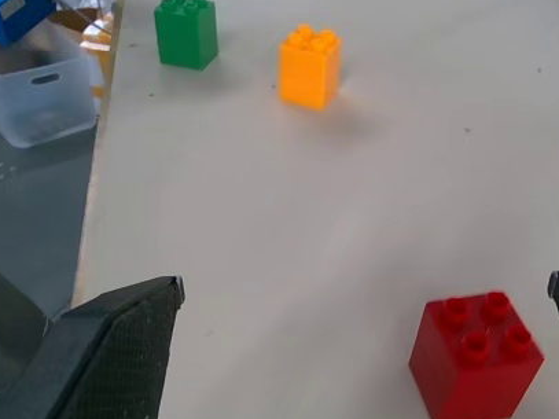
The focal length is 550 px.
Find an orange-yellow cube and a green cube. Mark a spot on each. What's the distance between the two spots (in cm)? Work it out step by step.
Orange-yellow cube: pixel (308, 52), depth ~ 32.0 cm
Green cube: pixel (183, 18), depth ~ 34.8 cm
Gap across the image ~ 8.8 cm
Depth gap = 34.8 - 32.0 = 2.8 cm
Straight-line distance = sqrt(gap across the image**2 + depth gap**2) = sqrt(8.8**2 + 2.8**2) = 9.2 cm
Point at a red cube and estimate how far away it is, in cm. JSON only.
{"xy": [477, 359], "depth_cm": 16.6}
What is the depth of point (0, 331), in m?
0.414
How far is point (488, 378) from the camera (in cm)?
16.9
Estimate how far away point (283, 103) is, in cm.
34.5
